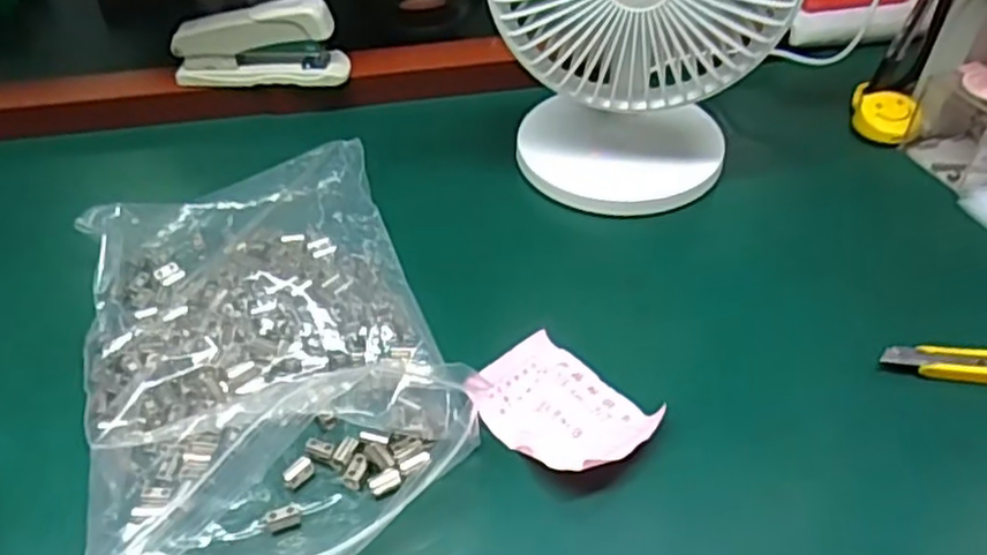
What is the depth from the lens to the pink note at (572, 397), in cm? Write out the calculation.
Opposite edges: (487, 366), (629, 455)
Physical size parallel to the image plane ≈ 8.3 cm
Size in pixels = √((629 − 487)² + (455 − 366)²) = 168 px
Focal length ≈ 800 px
Distance = focal length × physical size ÷ size in pixels = 800 × 8.3 ÷ 168 = 39.5 cm
